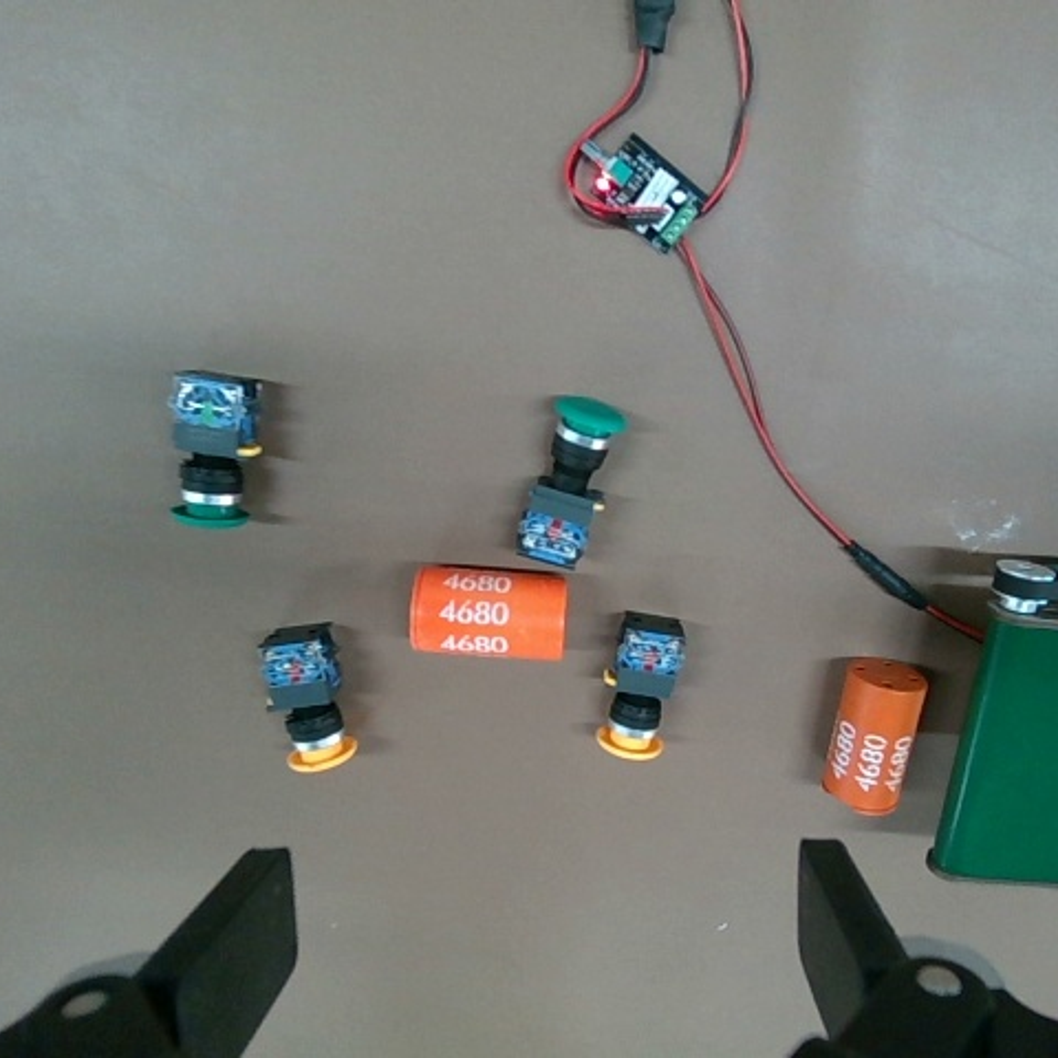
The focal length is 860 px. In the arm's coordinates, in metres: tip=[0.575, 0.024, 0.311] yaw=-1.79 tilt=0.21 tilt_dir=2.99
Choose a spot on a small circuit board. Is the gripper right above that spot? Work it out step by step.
Small circuit board: pixel (646, 181)
Where the gripper would land: (576, 488)
Gap right in the picture ≈ 0.038 m
Gap up in the picture ≈ 0.151 m
Picture right, in the arm's axes = (cos(yaw), sin(yaw)) = (cos(-1.79), sin(-1.79)) = (-0.217, -0.976)
Picture up, in the arm's axes = (-sin(yaw), cos(yaw)) = (0.976, -0.217)
Move = gap right * picture right + gap up * picture up = 0.038 * (-0.217, -0.976) + 0.151 * (0.976, -0.217) = (0.139, -0.070) m
Goal = tip + move = (0.575, 0.024) + (0.139, -0.070) = (0.714, -0.046) m
Length of the move = sqrt(0.139^2 + (-0.070)^2) = 0.156 m
Lined up (within 0.02 m)? 0.156 >= 0.02, so no
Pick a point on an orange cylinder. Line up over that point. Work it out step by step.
Orange cylinder: pixel (474, 611)
Where the gripper would land: (576, 488)
Gap right in the picture ≈ -0.054 m
Gap up in the picture ≈ -0.060 m
Picture right, in the arm's axes = (cos(yaw), sin(yaw)) = (cos(-1.79), sin(-1.79)) = (-0.217, -0.976)
Picture up, in the arm's axes = (-sin(yaw), cos(yaw)) = (0.976, -0.217)
Move = gap right * picture right + gap up * picture up = -0.054 * (-0.217, -0.976) + (-0.060) * (0.976, -0.217) = (-0.047, 0.066) m
Goal = tip + move = (0.575, 0.024) + (-0.047, 0.066) = (0.528, 0.090) m
Length of the move = sqrt((-0.047)^2 + 0.066^2) = 0.081 m
Already lined up (within 0.02 m)? 0.081 >= 0.02, so no
